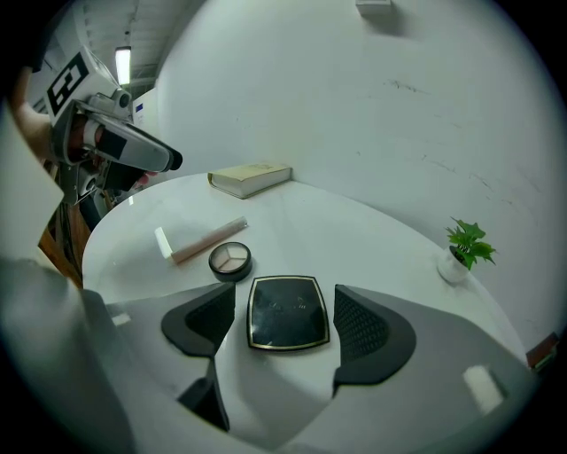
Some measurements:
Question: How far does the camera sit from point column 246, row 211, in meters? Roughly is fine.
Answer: Around 0.27 meters

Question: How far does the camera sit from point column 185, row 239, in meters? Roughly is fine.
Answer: Around 0.19 meters

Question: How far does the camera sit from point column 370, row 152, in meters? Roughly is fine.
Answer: Around 0.28 meters

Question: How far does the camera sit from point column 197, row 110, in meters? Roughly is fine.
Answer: Around 0.64 meters

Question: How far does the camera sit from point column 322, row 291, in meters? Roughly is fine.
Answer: Around 0.14 meters

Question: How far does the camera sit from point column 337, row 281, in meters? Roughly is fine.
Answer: Around 0.15 meters

